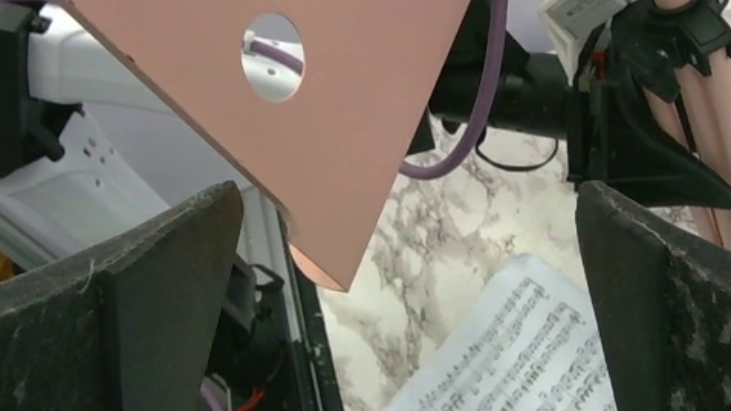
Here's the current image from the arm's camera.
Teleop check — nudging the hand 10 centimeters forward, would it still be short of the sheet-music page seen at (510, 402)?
Nope
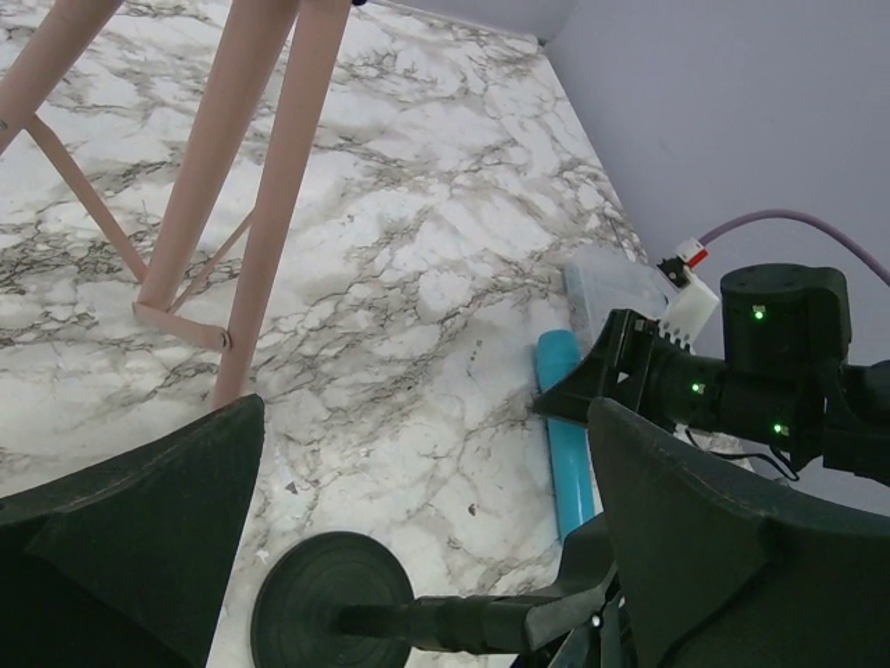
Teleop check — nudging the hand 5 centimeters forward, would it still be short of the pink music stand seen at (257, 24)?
Yep
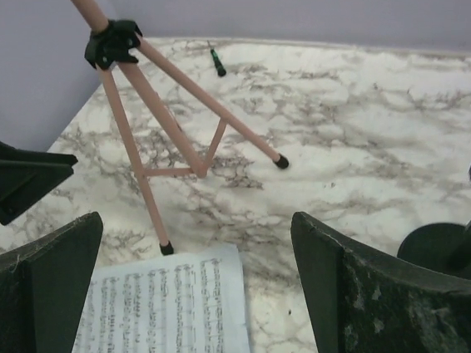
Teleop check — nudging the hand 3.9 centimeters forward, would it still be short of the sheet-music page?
Yep
